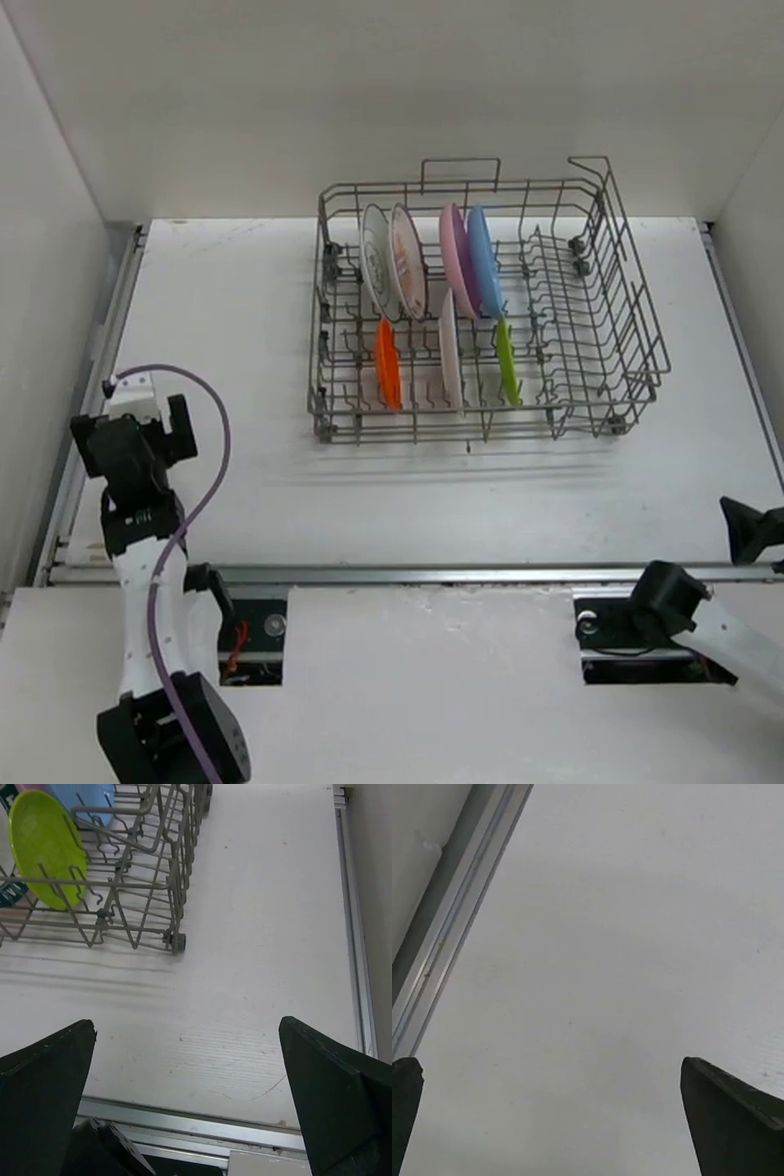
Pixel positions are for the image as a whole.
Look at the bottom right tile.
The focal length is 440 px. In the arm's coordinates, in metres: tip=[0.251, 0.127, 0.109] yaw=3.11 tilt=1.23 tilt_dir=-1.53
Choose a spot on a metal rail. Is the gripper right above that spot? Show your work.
Metal rail: pixel (444, 935)
Spot straight below the gripper: (591, 1106)
Gap right in the picture ≈ -0.104 m
Gap up in the picture ≈ 0.126 m
Picture right, in the arm's axes = (cos(yaw), sin(yaw)) = (cos(3.11), sin(3.11)) = (-1.000, 0.032)
Picture up, in the arm's axes = (-sin(yaw), cos(yaw)) = (-0.032, -1.000)
Move = gap right * picture right + gap up * picture up = -0.104 * (-1.000, 0.032) + 0.126 * (-0.032, -1.000) = (0.100, -0.129) m
New position = tip + move = (0.251, 0.127) + (0.100, -0.129) = (0.351, -0.002) m
Length of the move = sqrt(0.100^2 + (-0.129)^2) = 0.163 m
Lined up (within 0.02 m)? 0.163 >= 0.02, so no
